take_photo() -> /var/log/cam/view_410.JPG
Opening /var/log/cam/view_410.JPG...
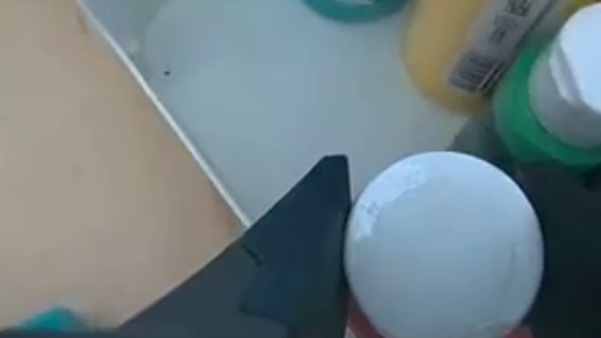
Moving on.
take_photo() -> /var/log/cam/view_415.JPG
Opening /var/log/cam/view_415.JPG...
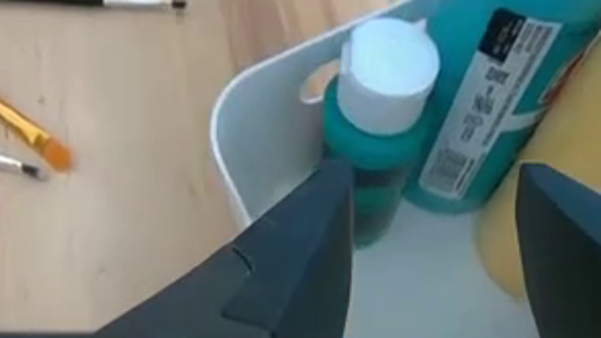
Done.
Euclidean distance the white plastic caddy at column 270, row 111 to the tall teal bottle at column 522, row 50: 0.085 m
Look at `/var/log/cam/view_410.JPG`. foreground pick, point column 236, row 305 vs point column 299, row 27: Point column 236, row 305
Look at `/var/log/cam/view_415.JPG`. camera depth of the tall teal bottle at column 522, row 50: 0.172 m
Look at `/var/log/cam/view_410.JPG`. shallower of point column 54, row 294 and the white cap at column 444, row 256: The white cap at column 444, row 256
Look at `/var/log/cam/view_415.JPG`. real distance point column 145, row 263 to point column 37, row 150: 0.065 m
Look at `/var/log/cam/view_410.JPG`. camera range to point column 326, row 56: 0.237 m
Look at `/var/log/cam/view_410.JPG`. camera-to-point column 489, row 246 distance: 0.083 m
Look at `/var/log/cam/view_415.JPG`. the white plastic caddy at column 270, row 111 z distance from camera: 0.220 m
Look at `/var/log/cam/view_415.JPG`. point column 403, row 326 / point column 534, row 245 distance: 0.157 m
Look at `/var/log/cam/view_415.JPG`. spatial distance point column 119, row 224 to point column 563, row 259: 0.205 m
